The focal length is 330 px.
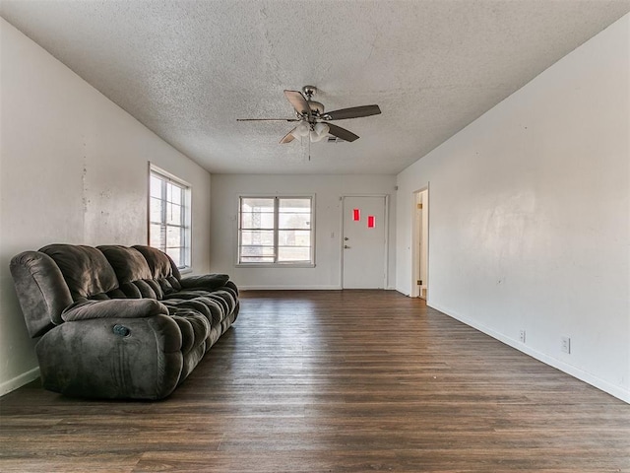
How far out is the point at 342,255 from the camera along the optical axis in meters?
7.16

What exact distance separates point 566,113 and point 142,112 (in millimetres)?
4187

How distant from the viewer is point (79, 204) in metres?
2.96

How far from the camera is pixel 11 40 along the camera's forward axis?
89.2 inches

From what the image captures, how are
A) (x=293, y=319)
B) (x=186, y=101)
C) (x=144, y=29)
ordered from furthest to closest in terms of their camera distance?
(x=293, y=319)
(x=186, y=101)
(x=144, y=29)

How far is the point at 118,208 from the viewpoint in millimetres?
3611

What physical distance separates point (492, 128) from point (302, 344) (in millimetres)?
3133

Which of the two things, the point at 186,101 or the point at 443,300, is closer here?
the point at 186,101

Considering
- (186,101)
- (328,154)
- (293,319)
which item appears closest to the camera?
(186,101)

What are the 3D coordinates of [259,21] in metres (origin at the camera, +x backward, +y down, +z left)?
(-2.16, -1.42, 0.37)

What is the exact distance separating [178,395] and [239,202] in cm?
529

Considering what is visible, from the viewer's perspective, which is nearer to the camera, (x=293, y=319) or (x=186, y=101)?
(x=186, y=101)

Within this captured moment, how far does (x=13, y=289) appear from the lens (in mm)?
2350

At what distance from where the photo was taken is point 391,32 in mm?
2258

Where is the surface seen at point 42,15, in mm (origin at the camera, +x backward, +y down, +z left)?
(-2135, -1444, 1779)

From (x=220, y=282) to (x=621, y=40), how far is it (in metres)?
4.12

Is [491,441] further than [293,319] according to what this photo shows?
No

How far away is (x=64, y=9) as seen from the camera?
207 centimetres

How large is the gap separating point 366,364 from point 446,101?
2.75 m

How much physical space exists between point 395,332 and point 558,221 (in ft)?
6.51

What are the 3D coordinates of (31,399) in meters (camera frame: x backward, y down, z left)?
(-2.15, 1.07, 1.86)

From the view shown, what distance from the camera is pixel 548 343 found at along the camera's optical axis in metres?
2.79

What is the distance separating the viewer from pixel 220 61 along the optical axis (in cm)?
265
